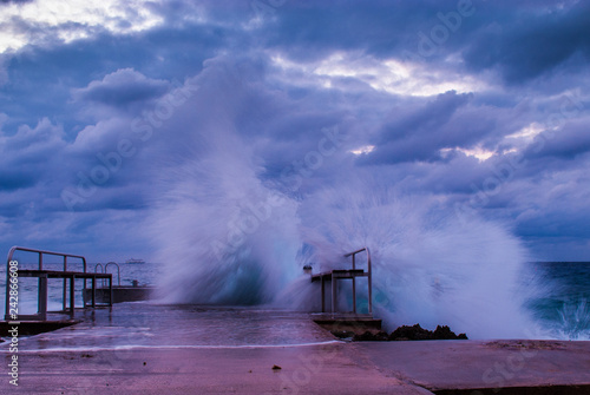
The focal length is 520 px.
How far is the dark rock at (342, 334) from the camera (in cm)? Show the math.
Edges: (331, 333), (354, 334)
True size ≈ 35.1 cm
Apparent size = √((354 − 331)² + (334 − 333)²) = 23 px
Distance from the camera = focal length × true size ÷ apparent size = 520 × 35.1 ÷ 23 = 793.6 cm
